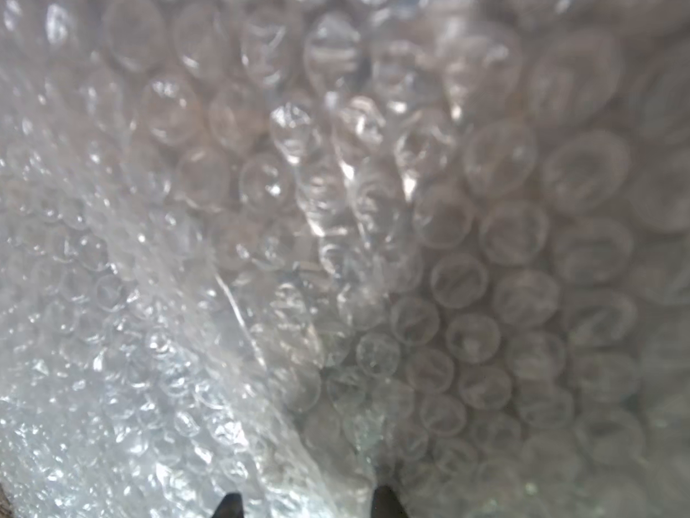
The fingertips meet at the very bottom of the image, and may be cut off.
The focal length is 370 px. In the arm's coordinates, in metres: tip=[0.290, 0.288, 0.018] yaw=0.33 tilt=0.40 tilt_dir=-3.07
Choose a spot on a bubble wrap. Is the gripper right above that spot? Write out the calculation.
Bubble wrap: at (348, 227)
Spot straight below the gripper: (321, 485)
Gap right in the picture ≈ 0.005 m
Gap up in the picture ≈ 0.067 m
Picture right, in the arm's axes = (cos(yaw), sin(yaw)) = (cos(0.33), sin(0.33)) = (0.946, 0.324)
Picture up, in the arm's axes = (-sin(yaw), cos(yaw)) = (-0.324, 0.946)
Move = gap right × picture right + gap up × picture up = 0.005 × (0.946, 0.324) + 0.067 × (-0.324, 0.946) = (-0.017, 0.065) m
New position = tip + move = (0.290, 0.288) + (-0.017, 0.065) = (0.273, 0.353) m
Distance to move = √((-0.017)² + 0.065²) = 0.067 m
Lined up (within 0.02 m)? 0.067 ≥ 0.02, so no
